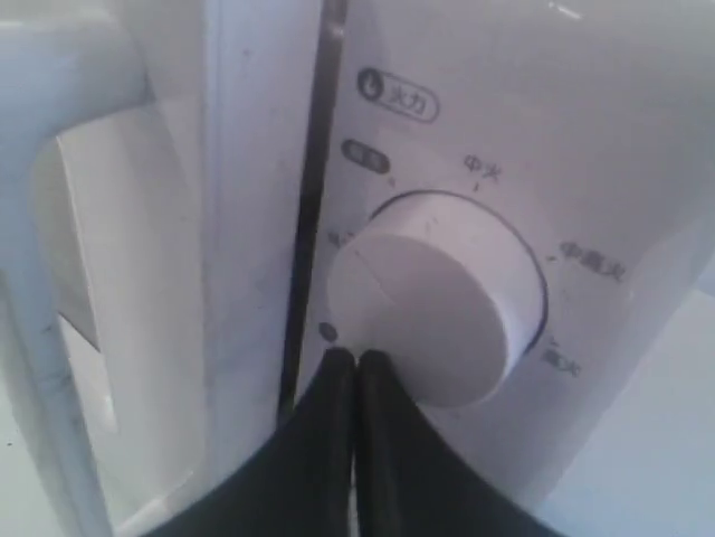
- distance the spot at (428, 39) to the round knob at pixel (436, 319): 5 centimeters
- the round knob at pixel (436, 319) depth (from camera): 10 centimeters
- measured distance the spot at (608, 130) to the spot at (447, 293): 4 centimeters
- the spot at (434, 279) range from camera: 10 centimeters
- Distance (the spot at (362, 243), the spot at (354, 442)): 4 centimeters
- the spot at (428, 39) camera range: 10 centimeters
